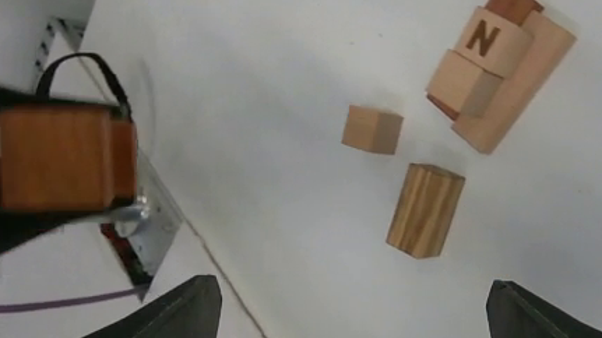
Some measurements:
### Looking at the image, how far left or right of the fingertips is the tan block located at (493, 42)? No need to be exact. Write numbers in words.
Right by eight centimetres

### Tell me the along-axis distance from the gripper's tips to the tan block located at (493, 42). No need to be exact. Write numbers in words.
Twenty centimetres

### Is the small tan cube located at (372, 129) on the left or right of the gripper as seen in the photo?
Right

